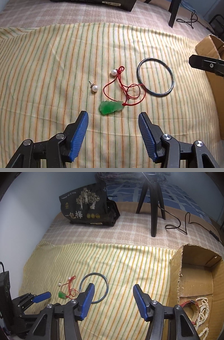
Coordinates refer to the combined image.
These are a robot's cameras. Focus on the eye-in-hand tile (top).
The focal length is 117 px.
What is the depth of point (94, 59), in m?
0.17
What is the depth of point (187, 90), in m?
0.19
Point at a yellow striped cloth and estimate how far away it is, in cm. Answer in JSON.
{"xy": [36, 78], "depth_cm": 13.9}
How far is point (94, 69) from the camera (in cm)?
16.6
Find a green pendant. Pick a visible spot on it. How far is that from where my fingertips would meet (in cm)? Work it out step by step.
Where the fingertips would meet: at (112, 114), depth ≈ 13.1 cm
Green pendant: at (110, 107), depth ≈ 14.7 cm
Forward = object depth − fingertip depth = 14.7 − 13.1 = 1.6 cm
Right of the fingertips ≈ -0.2 cm
Down from the fingertips ≈ -0.5 cm
Distance = √(forward² + right² + down²) = √(1.6² + (-0.2)² + (-0.5)²) = 1.7 cm
